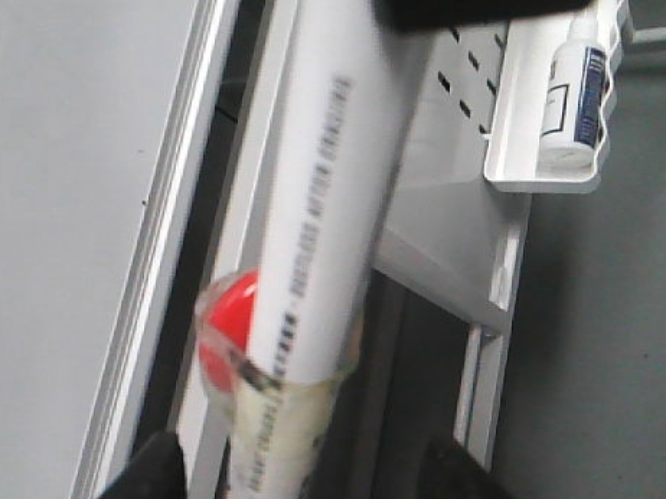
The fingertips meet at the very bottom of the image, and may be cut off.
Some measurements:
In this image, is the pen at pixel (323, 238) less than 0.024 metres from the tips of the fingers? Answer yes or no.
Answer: No
